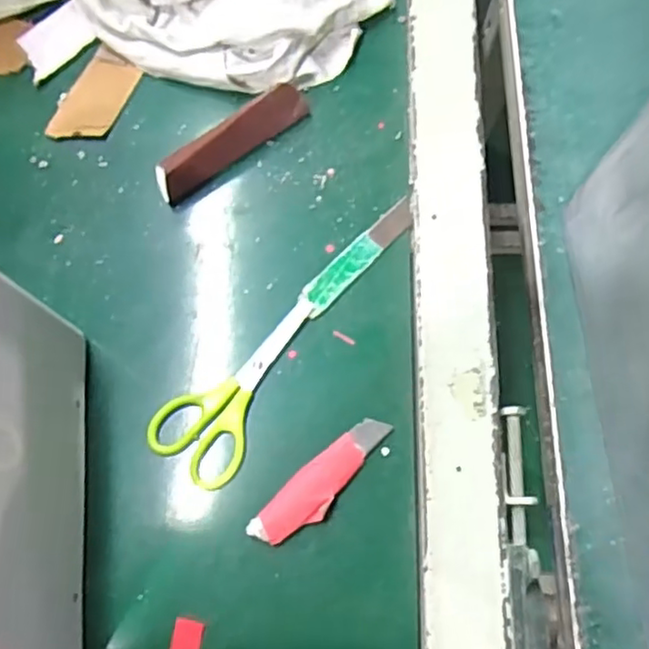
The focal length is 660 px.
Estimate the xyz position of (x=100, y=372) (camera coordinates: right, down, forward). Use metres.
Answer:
(-0.144, 0.031, 0.423)

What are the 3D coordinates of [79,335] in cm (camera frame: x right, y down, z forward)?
(-15.4, 0.7, 41.2)

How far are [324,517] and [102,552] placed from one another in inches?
5.18

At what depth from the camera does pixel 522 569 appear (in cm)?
38.2

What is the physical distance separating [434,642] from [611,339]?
0.664ft

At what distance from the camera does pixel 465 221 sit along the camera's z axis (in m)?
0.440

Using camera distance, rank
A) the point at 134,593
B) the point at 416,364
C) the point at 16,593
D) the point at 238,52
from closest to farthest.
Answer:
the point at 16,593 → the point at 134,593 → the point at 416,364 → the point at 238,52

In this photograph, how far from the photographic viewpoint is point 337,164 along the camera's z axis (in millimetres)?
459

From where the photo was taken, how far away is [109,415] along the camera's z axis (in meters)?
0.413

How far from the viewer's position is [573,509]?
0.404 metres

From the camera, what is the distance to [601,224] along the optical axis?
395 mm

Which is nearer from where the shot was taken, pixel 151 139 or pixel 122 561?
pixel 122 561

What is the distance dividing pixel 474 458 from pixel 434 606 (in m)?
0.087

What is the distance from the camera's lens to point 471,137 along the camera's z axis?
46.0 cm

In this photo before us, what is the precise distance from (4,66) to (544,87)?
1.310ft

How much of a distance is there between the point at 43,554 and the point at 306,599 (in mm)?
147

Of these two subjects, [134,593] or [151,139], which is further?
[151,139]

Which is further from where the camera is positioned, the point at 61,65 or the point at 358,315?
the point at 61,65

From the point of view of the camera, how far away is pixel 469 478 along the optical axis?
392 mm

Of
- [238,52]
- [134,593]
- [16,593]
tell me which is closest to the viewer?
[16,593]

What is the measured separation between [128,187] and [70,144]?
55 mm

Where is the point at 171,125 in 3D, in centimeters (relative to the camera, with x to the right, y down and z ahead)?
(-11.0, -14.3, 47.2)

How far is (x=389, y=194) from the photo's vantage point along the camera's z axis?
0.455 metres
